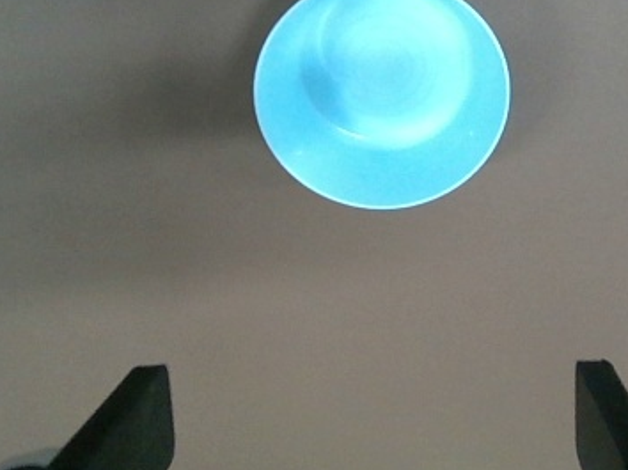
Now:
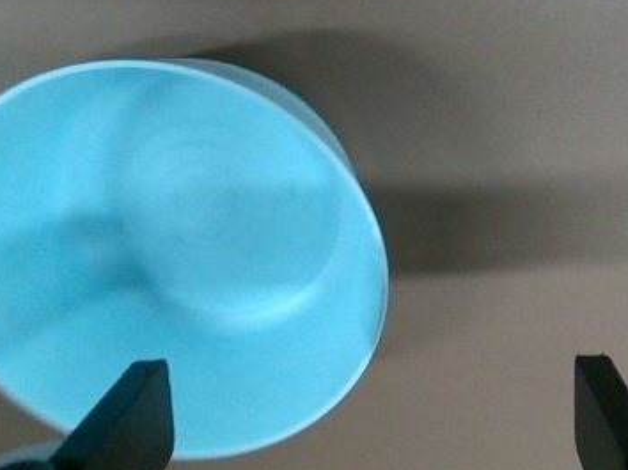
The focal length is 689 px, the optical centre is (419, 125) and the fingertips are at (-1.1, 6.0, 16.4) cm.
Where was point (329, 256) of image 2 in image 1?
[459, 97]
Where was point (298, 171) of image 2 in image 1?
[445, 43]
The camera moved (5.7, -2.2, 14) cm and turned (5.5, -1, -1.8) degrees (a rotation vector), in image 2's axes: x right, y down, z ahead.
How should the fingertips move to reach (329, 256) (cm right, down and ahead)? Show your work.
In image 1: (459, 97)
Lens distortion: small
Without the rotation = (459, 97) rotated by (-5.5, 1, 1.8) degrees = (471, 165)
Parallax in x = 471 − 329 = 142 px
Pixels from centre = 471 − 419 = 52 px
Depth = (focal length × move right − pixels from centre × move ahead) ÷ parallax = (689 × 5.7 − 52 × 14) ÷ 142 = (3927.3 − 728) ÷ 142 = 3199.3 ÷ 142 = 22.5 cm
Right of the camera = (x − centre x) × depth ÷ focal length = (329 − 419) × 22.5 ÷ 689 = -2.9 cm
Down from the camera = (y − centre y) × depth ÷ focal length = (256 − 125) × 22.5 ÷ 689 = 4.3 cm
Offset = (right, down, depth) − fingertips = (-2.9, 4.3, 22.5) − (-1.1, 6.0, 16.4) = (-1.8, -1.7, 6.1) cm
Would closing now pinch that exact spot? no
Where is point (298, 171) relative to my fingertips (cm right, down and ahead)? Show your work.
In image 1: (445, 43)
Lens distortion: small
Without the rotation = (445, 43) rotated by (-5.5, 1, 1.8) degrees = (458, 111)
Parallax in x = 458 − 298 = 160 px
Pixels from centre = 458 − 419 = 39 px
Depth = (focal length × move right − pixels from centre × move ahead) ÷ parallax = (689 × 5.7 − 39 × 14) ÷ 160 = (3927.3 − 546) ÷ 160 = 3381.3 ÷ 160 = 21.1 cm
Right of the camera = (x − centre x) × depth ÷ focal length = (298 − 419) × 21.1 ÷ 689 = -3.7 cm
Down from the camera = (y − centre y) × depth ÷ focal length = (171 − 125) × 21.1 ÷ 689 = 1.4 cm
Offset = (right, down, depth) − fingertips = (-3.7, 1.4, 21.1) − (-1.1, 6.0, 16.4) = (-2.6, -4.6, 4.7) cm
Would closing now pinch that exact spot? no
